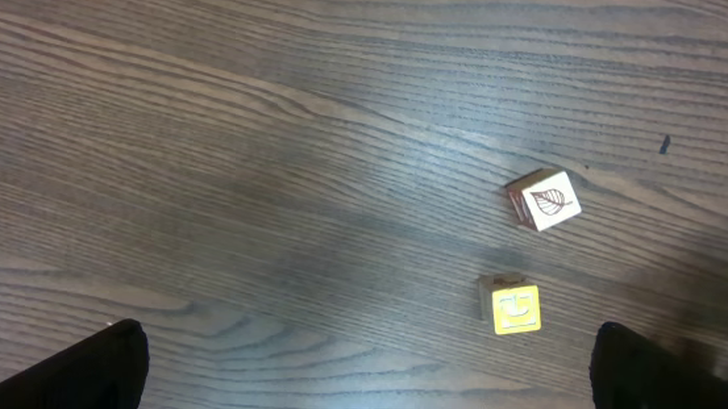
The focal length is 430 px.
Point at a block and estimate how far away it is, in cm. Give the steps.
Pixel: (541, 193)
Endpoints: (516, 210), (572, 187)
Apparent size = sqrt((572 - 516)^2 + (210 - 187)^2) = 61 px
Physical size: about 3.7 cm
Distance from the camera = focal length * physical size / apparent size = 430 * 3.7 / 61 = 26.1 cm
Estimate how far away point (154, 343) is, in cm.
30.1
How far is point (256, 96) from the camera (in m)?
0.289
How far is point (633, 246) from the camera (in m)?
0.303
